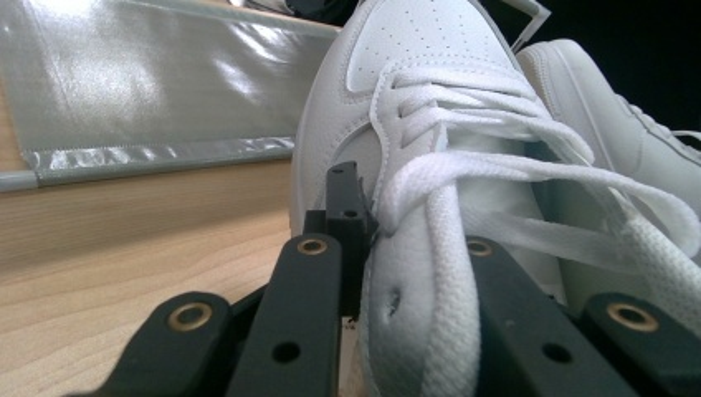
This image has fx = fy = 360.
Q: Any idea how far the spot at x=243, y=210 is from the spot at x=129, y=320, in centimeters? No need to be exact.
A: 11 centimeters
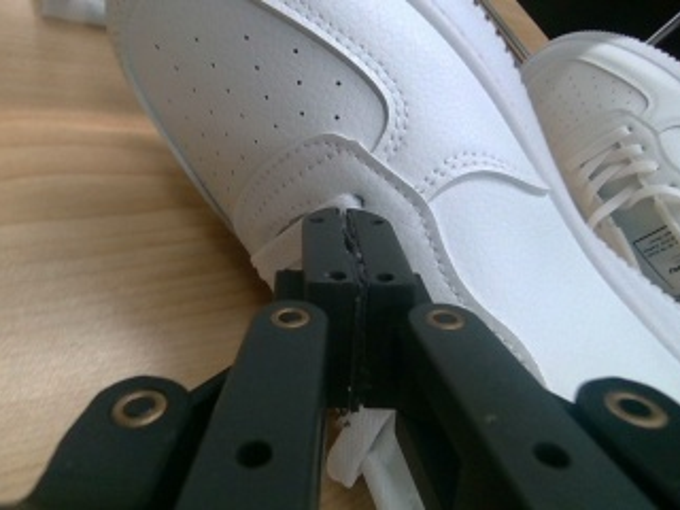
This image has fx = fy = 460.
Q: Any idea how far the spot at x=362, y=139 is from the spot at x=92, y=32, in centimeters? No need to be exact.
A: 16 centimeters
